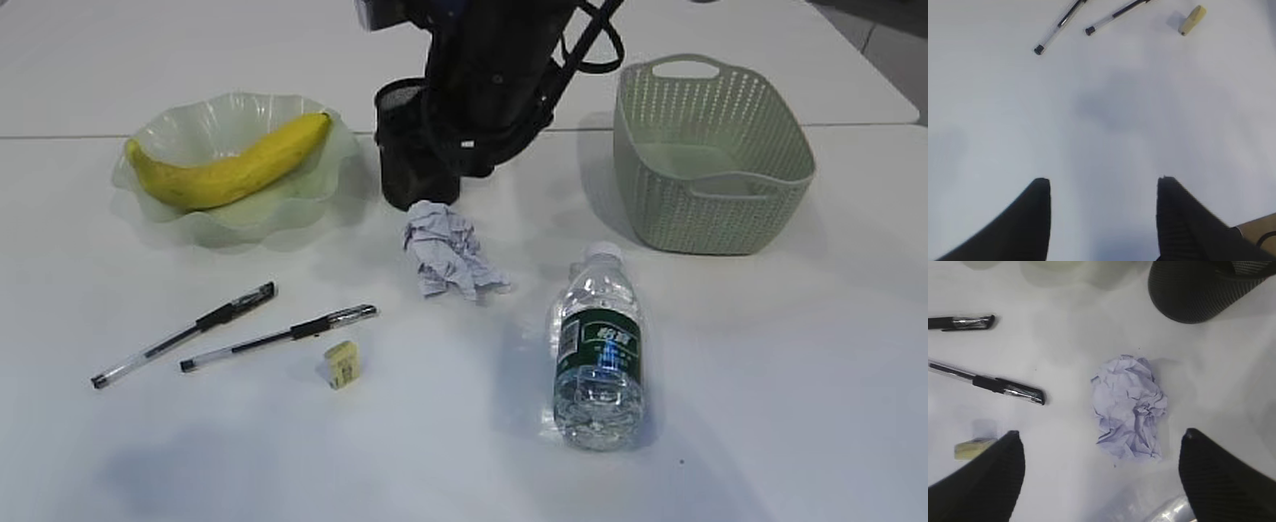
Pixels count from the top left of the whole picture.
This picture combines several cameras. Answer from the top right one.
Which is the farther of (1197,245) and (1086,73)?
(1086,73)

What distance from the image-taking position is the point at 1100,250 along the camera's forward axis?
1.089ft

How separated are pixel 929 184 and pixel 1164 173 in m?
0.24

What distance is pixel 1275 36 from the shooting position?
403 millimetres

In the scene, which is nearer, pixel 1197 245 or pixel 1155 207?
pixel 1197 245

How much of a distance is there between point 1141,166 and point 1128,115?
0.191 ft

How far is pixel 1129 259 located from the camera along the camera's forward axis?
13.20 inches

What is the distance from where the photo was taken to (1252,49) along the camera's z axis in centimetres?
39.5

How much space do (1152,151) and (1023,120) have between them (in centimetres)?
14.3

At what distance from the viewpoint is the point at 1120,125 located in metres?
0.35

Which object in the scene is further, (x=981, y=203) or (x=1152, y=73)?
(x=1152, y=73)

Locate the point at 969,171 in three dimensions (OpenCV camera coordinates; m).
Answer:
(-0.132, 0.040, 0.322)

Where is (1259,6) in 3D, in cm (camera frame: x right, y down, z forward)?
(19.9, -15.7, 40.6)

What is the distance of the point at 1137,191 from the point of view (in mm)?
347

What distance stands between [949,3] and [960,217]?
0.736 feet

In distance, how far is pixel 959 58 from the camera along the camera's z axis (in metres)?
0.34

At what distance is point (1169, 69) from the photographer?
1.225 feet
